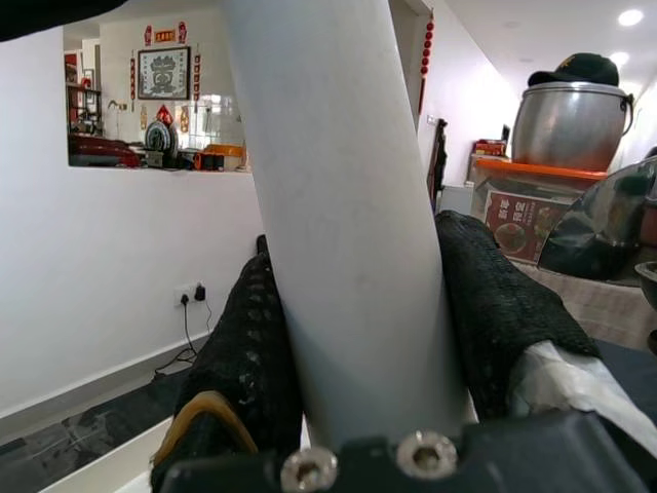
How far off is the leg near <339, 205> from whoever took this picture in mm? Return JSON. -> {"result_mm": 68}
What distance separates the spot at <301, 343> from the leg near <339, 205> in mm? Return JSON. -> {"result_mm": 25}
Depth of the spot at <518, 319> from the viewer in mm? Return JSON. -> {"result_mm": 61}
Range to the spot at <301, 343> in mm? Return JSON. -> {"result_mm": 73}
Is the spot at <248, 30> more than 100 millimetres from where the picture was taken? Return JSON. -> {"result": false}
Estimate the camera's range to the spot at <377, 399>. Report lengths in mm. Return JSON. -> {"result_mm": 70}
